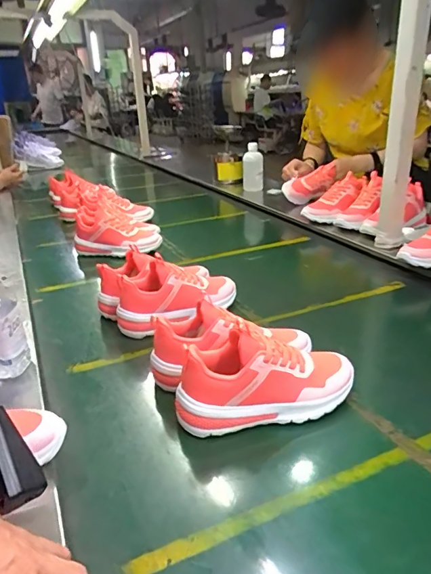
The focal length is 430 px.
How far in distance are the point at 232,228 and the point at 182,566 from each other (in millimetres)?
1677

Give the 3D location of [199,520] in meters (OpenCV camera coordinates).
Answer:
(-0.016, 0.238, 0.436)

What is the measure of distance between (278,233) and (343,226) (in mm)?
302

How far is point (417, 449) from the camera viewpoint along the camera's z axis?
0.495 meters

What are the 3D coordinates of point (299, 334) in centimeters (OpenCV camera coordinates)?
(12.9, 7.3, 65.9)

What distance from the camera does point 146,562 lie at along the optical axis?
1.298 feet

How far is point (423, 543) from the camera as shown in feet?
1.315

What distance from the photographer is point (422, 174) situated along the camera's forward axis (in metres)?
1.564

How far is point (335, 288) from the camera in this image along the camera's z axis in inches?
46.42

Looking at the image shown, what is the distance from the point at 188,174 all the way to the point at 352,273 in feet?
3.725

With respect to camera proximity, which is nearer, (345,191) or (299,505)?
(299,505)

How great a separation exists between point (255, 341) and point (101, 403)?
0.243 meters

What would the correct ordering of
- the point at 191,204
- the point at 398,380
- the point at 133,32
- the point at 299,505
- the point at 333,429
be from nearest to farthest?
the point at 299,505 → the point at 333,429 → the point at 398,380 → the point at 191,204 → the point at 133,32

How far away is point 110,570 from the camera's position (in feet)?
1.270

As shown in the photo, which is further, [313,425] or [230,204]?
[230,204]

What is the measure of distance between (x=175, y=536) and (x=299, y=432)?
0.646 feet

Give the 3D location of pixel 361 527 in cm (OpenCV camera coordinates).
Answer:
(14.2, 23.4, 41.8)

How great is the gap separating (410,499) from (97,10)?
2644 mm

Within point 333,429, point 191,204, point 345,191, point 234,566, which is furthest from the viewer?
point 191,204

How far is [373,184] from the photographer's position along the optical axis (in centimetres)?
114.9

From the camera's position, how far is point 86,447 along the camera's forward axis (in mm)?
529

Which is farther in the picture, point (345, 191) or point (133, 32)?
point (133, 32)

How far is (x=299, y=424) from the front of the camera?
541 mm
